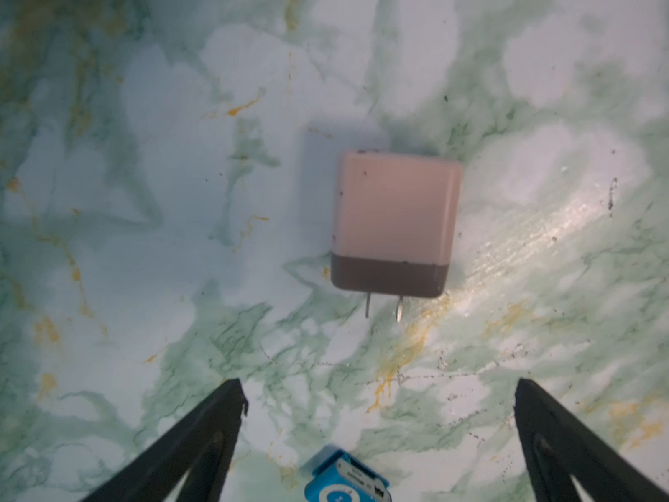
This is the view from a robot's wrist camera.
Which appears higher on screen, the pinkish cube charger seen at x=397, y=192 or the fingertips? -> the pinkish cube charger seen at x=397, y=192
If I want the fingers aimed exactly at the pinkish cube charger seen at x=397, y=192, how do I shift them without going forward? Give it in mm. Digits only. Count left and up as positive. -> -8, 60
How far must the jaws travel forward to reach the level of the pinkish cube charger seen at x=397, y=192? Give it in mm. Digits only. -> 23
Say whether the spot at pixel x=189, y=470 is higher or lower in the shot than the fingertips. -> lower
